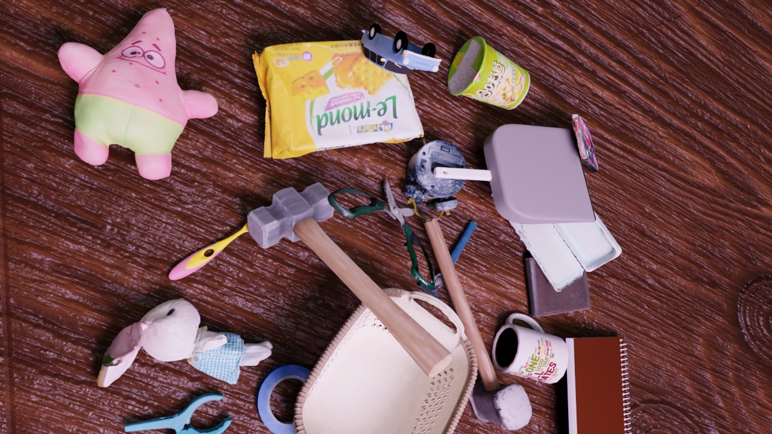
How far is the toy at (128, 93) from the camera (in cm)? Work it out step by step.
Edge pixels: (116, 45), (167, 177)
Actual size across the line of sight ≈ 18.2 cm
Size in the image = √((167 - 116)² + (177 - 45)²) = 142 px
Focal length ≈ 550 px
Depth = focal length · actual size / size in the image = 550 · 18.2 / 142 = 70.5 cm
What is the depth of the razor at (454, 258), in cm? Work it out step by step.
Edge pixels: (470, 220), (430, 294)
Actual size across the line of sight ≈ 13.3 cm
Size in the image = √((470 - 430)² + (294 - 220)²) = 84 px
Depth = focal length · actual size / size in the image = 550 · 13.3 / 84 = 87.1 cm
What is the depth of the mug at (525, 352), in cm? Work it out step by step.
Edge pixels: (492, 341), (568, 361)
Actual size across the line of sight ≈ 12.3 cm
Size in the image = √((568 - 492)² + (361 - 341)²) = 79 px
Depth = focal length · actual size / size in the image = 550 · 12.3 / 79 = 85.6 cm
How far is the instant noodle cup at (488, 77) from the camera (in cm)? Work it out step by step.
Edge pixels: (451, 62), (529, 83)
Actual size across the line of sight ≈ 13.3 cm
Size in the image = √((529 - 451)² + (83 - 62)²) = 81 px
Depth = focal length · actual size / size in the image = 550 · 13.3 / 81 = 90.3 cm
